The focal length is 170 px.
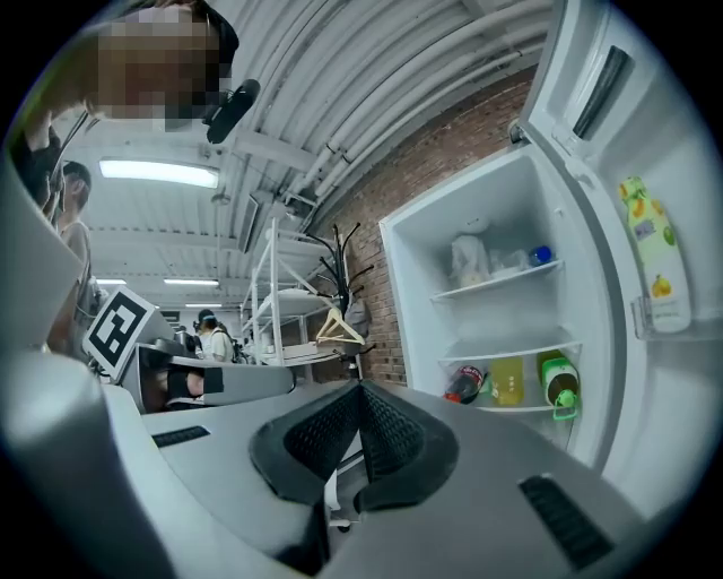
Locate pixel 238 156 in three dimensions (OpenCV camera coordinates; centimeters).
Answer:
(-126.1, -140.8, 127.4)

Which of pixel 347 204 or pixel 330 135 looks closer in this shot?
pixel 330 135

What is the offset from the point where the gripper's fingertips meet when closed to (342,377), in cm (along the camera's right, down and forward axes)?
(-17.7, 84.4, 158.3)

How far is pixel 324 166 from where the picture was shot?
1407 millimetres

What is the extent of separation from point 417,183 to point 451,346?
108.1cm

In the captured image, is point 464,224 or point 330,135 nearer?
point 464,224

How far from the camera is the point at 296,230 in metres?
2.15

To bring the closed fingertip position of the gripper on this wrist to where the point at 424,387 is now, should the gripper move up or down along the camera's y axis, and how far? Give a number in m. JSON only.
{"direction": "down", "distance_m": 0.213}

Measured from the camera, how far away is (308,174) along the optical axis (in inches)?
53.40

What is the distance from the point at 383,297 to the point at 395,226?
79.0 centimetres

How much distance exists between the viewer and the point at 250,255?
2.94 metres

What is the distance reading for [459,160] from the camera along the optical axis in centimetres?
82.6

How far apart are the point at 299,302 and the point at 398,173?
1311 millimetres

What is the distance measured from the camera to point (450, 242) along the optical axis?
621 mm

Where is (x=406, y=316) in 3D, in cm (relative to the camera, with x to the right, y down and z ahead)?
(12.7, 6.7, 46.2)

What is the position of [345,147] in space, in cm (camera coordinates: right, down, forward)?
(-13.2, -125.2, 122.2)

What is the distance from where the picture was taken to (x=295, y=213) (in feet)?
6.13

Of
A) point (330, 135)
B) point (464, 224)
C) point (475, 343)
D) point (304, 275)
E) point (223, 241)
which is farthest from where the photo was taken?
point (223, 241)

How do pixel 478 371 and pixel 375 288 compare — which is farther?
pixel 375 288

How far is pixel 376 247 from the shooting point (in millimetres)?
1328

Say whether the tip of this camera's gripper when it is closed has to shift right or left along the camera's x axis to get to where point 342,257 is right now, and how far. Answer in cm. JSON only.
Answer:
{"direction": "left", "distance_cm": 8.9}

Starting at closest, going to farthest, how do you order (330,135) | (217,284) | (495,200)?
1. (495,200)
2. (330,135)
3. (217,284)

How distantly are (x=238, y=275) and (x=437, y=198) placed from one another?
14.992 feet

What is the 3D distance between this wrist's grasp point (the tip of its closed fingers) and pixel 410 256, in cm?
50.0

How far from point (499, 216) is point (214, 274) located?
191.51 inches

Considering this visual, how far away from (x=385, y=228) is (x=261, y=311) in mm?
1328

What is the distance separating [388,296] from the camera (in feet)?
4.02
